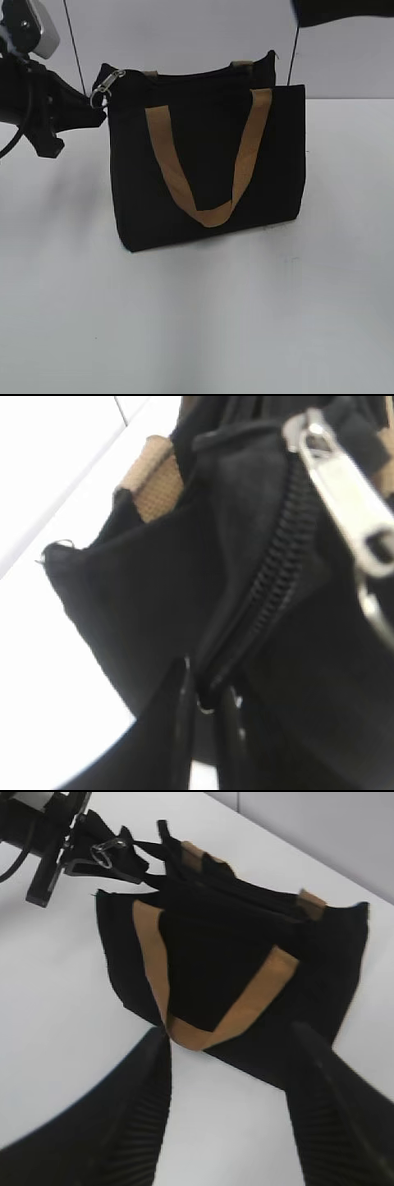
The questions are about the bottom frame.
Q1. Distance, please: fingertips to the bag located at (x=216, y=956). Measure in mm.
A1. 236

